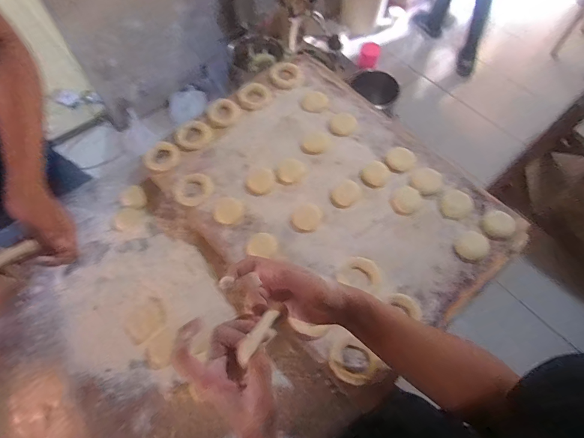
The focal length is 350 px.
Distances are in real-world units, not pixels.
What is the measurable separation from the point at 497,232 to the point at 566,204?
1355 mm

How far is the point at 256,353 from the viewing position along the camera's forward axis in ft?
1.125

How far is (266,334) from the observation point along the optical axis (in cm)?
36.3

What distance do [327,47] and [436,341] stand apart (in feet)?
6.954

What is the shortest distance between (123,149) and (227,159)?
160.9cm

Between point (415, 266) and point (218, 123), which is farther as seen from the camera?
point (218, 123)

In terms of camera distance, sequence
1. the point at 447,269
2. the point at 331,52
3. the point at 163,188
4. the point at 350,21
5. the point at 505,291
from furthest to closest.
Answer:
the point at 350,21
the point at 331,52
the point at 505,291
the point at 163,188
the point at 447,269

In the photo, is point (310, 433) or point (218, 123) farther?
point (218, 123)

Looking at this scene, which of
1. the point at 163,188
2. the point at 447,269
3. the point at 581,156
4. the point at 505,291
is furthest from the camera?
the point at 581,156

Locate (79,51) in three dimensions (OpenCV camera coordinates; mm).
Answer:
(-943, -745, 1558)

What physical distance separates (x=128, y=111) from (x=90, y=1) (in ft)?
1.572

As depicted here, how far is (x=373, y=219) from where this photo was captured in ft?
2.009

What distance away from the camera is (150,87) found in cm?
189.4

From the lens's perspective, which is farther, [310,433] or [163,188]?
[163,188]

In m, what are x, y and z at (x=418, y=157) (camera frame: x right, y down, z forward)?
(0.241, -0.117, 0.667)

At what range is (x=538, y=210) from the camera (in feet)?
5.491

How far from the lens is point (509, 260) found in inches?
23.12

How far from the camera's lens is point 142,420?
51.7 centimetres

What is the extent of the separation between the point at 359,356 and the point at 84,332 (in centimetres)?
43.5

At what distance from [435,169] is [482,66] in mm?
2229

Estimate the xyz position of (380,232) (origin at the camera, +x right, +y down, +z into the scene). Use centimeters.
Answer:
(15.1, 2.3, 60.1)

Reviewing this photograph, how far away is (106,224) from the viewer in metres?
0.657

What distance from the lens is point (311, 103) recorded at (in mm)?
732
